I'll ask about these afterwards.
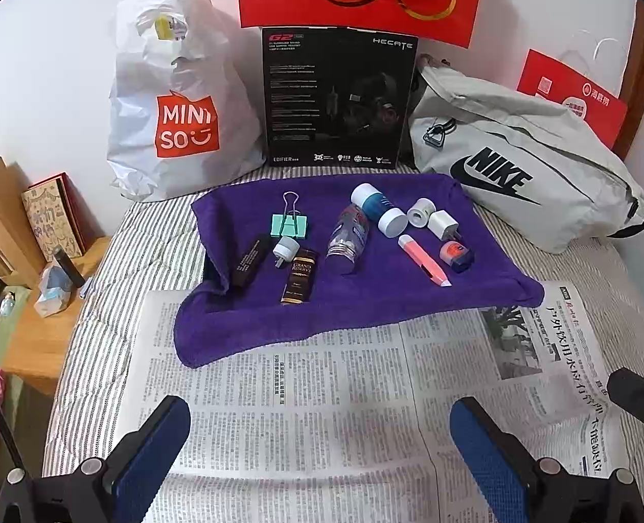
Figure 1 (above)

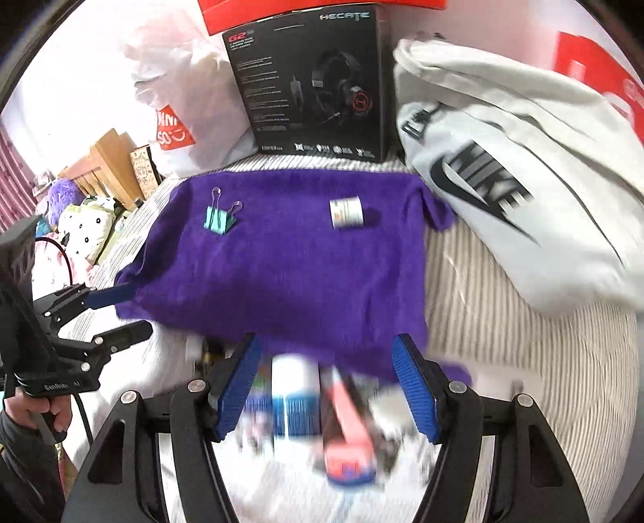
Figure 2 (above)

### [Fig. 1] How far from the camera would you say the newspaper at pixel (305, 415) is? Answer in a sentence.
The depth at the newspaper at pixel (305, 415) is 23.5 cm.

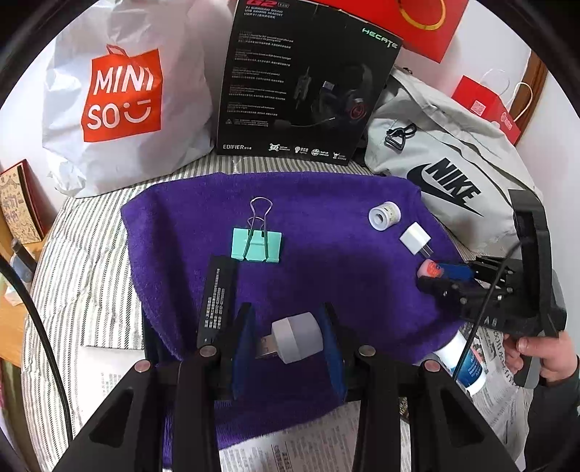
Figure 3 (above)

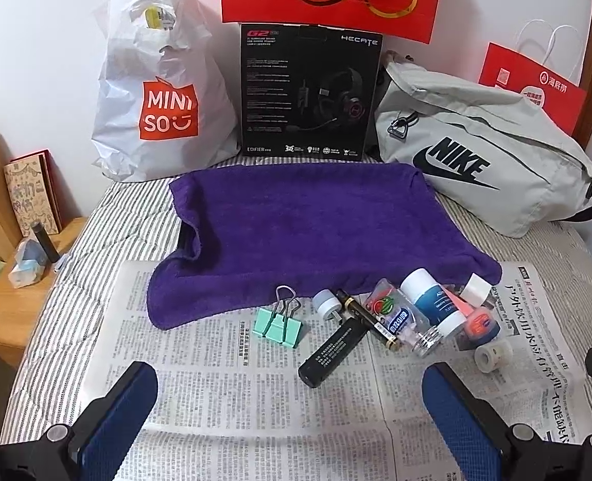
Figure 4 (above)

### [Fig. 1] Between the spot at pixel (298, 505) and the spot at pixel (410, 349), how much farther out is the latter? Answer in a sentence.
Seen from the camera, the spot at pixel (410, 349) lies further off than the spot at pixel (298, 505) by about 10.8 cm.

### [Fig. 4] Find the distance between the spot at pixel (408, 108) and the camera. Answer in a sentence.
The z-distance from the camera to the spot at pixel (408, 108) is 47.0 cm.

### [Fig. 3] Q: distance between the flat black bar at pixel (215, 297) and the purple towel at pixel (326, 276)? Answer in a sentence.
The flat black bar at pixel (215, 297) and the purple towel at pixel (326, 276) sit about 9.9 cm from each other.

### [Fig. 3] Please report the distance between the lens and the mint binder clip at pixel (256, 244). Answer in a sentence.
The mint binder clip at pixel (256, 244) is at a depth of 18.6 cm.

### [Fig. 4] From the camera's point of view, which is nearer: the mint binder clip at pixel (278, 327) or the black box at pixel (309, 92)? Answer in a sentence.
Of the two, the mint binder clip at pixel (278, 327) and the black box at pixel (309, 92), the one nearest the camera is the mint binder clip.

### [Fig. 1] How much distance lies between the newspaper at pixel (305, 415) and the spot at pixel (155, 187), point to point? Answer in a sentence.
A string stretched from the newspaper at pixel (305, 415) to the spot at pixel (155, 187) would measure 38.1 cm.

